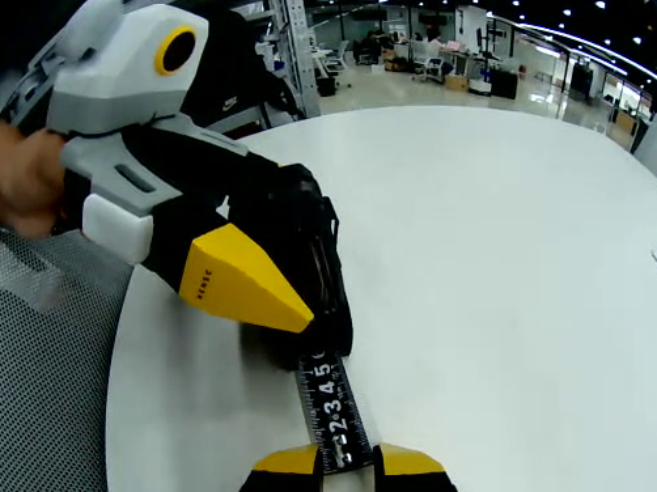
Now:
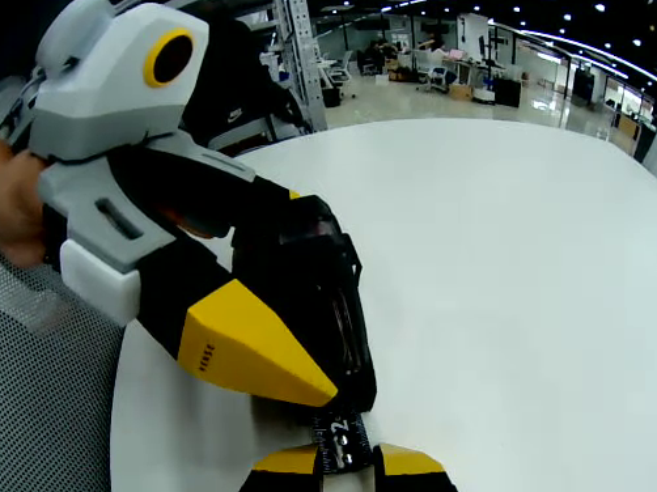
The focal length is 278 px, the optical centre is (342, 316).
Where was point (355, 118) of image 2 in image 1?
[349, 106]
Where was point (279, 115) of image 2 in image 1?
[273, 104]
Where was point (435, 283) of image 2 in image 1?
[411, 247]
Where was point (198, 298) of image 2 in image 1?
[200, 234]
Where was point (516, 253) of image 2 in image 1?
[491, 223]
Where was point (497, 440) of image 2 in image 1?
[470, 386]
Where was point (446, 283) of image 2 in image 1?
[422, 247]
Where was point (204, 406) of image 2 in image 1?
[198, 358]
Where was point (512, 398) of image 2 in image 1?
[484, 348]
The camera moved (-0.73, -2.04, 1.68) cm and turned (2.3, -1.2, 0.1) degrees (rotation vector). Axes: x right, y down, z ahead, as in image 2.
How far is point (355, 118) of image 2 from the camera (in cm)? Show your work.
In image 1: (349, 106)
Lens distortion: too large to triangulate
Depth ≈ 242.0 cm
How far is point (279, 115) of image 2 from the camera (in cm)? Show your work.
In image 1: (273, 104)
Lens distortion: too large to triangulate
Depth ≈ 70.4 cm
